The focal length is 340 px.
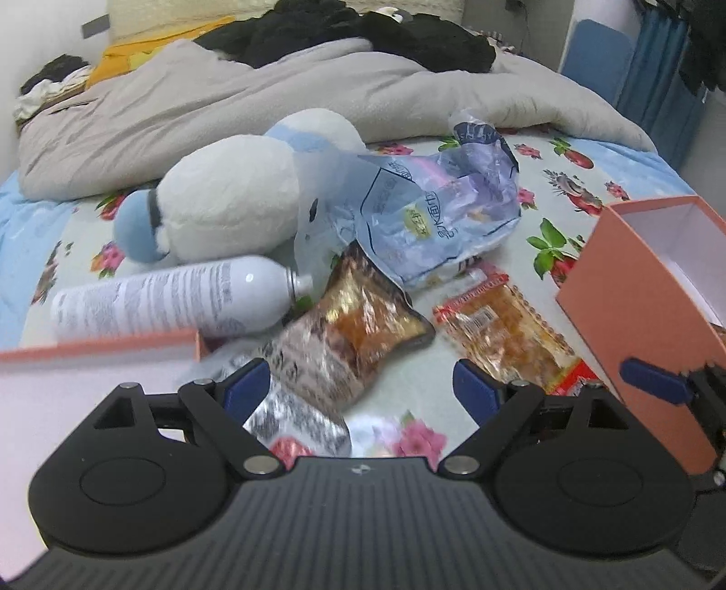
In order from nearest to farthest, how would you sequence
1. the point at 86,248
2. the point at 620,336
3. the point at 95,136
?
the point at 620,336
the point at 86,248
the point at 95,136

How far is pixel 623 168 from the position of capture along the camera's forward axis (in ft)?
1.793

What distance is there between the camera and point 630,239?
0.205 m

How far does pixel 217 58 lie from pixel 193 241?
62.4 cm

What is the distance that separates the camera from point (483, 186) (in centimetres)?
33.2

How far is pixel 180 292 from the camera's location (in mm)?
217

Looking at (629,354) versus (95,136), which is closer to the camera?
(629,354)

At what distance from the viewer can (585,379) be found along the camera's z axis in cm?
24.6

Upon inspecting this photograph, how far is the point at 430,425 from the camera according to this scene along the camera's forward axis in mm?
223

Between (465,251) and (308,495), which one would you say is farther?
(465,251)

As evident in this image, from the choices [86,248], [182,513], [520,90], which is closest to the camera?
[182,513]

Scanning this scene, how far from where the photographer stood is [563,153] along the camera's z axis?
1.768ft

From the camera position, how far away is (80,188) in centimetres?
35.5

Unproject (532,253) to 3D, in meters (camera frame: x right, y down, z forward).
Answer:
(0.189, -0.036, 0.345)

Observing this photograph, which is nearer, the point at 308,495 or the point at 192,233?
the point at 308,495

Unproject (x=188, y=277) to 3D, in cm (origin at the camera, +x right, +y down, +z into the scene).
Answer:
(-12.6, -0.6, 22.3)

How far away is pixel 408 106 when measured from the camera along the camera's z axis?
17.49 inches

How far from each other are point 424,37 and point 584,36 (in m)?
1.339

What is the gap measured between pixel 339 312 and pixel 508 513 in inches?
7.71

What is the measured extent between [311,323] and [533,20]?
2.176 meters

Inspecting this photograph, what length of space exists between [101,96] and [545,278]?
0.961m

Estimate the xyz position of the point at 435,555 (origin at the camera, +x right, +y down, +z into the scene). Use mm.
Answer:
(11, 40, 37)

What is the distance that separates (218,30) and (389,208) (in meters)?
0.908
